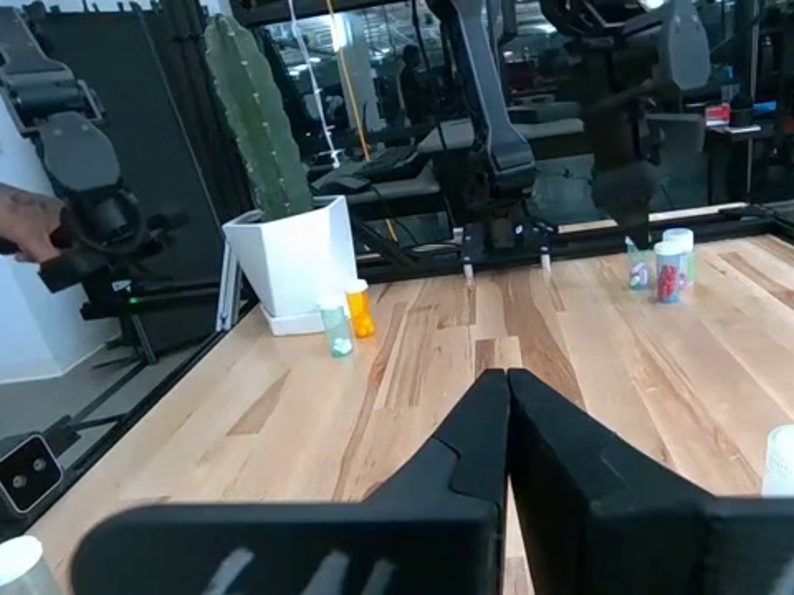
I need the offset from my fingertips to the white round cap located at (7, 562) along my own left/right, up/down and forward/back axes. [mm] 225 millimeters to the left / 150 millimeters down / 94 millimeters forward
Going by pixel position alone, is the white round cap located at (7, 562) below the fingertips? yes
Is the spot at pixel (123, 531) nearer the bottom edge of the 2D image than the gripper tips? yes
